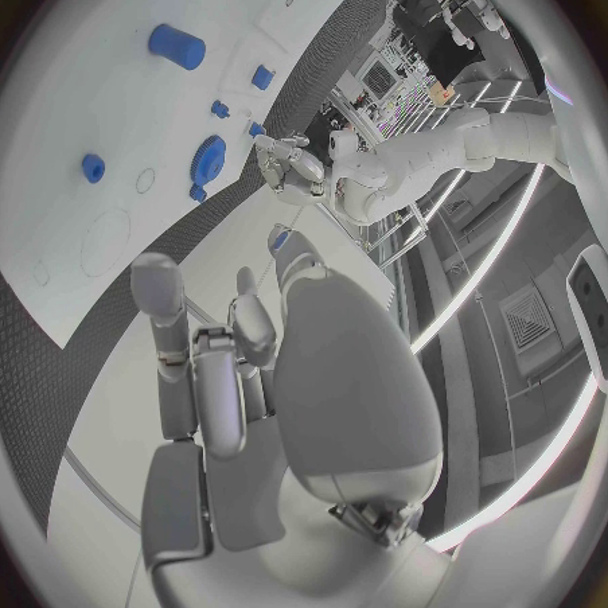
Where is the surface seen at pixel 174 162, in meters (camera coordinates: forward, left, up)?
(0.146, 0.142, 0.127)

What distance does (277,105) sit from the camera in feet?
0.896

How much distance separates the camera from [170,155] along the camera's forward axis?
13.3cm

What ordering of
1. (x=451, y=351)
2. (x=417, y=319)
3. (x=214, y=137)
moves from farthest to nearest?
(x=417, y=319) > (x=451, y=351) > (x=214, y=137)

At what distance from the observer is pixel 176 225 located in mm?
242

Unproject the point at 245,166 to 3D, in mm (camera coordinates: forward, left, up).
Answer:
(358, 132, 254)

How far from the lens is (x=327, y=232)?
101.6 centimetres

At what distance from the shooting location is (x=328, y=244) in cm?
101.9

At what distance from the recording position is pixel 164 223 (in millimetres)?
201

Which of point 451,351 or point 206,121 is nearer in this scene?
point 206,121

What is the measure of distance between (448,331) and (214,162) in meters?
2.080

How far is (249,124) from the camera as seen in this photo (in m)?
0.231

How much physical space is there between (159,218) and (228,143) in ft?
0.449

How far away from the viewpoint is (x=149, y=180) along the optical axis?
0.127m

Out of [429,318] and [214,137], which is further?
[429,318]

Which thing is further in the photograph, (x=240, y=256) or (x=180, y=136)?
(x=240, y=256)

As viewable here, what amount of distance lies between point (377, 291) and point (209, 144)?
1.139m

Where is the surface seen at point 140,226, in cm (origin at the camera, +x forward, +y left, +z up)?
(15.1, 18.8, 7.3)

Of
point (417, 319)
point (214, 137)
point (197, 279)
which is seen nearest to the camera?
point (214, 137)

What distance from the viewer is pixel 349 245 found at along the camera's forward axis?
41.78 inches

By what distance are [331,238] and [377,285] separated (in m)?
0.399

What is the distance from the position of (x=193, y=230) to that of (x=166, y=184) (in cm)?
17.3

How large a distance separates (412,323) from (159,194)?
7.045 feet
